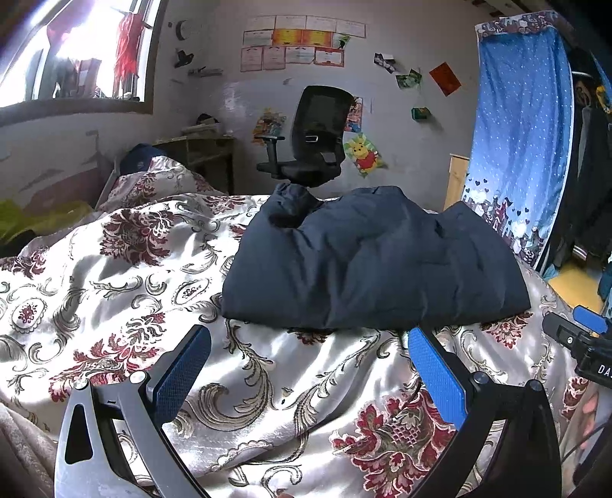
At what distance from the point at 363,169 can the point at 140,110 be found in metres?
1.894

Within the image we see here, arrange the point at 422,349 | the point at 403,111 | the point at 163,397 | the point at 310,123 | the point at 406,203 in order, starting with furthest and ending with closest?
the point at 403,111 → the point at 310,123 → the point at 406,203 → the point at 422,349 → the point at 163,397

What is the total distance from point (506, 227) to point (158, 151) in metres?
1.607

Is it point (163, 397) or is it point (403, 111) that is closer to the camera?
point (163, 397)

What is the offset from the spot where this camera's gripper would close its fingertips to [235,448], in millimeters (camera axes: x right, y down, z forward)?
(-56, 115, 3)

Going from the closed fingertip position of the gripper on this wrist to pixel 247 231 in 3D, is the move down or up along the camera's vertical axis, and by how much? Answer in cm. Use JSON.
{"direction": "up", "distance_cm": 7.1}

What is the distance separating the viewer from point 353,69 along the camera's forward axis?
158.8 cm

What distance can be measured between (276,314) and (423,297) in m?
0.183

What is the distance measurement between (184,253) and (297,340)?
0.942 ft

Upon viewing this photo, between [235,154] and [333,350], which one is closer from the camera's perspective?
[333,350]

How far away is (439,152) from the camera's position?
1970mm

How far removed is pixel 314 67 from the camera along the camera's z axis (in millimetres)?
1571

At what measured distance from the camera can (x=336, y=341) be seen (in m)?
0.283

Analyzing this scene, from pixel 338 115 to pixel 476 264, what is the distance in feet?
4.125

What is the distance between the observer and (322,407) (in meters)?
0.183

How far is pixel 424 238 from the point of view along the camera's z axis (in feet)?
0.990

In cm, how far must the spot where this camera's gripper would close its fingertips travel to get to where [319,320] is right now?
14.5

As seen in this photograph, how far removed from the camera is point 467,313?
27.2 centimetres

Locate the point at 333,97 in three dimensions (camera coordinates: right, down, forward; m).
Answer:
(0.146, -0.890, 1.082)

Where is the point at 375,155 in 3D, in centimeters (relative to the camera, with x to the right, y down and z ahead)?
(64.2, -95.9, 199.4)

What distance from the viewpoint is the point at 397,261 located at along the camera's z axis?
281mm

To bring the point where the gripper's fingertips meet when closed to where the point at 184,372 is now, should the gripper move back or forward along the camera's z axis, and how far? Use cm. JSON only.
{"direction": "back", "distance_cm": 5.2}

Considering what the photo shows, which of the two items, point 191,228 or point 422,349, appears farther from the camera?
point 191,228

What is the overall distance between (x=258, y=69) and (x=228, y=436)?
2301mm

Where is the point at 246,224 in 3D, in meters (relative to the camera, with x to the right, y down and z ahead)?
(-0.157, -0.085, 0.591)

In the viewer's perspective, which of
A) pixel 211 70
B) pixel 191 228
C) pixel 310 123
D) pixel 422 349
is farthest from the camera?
pixel 211 70

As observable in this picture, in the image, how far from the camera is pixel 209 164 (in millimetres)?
1879
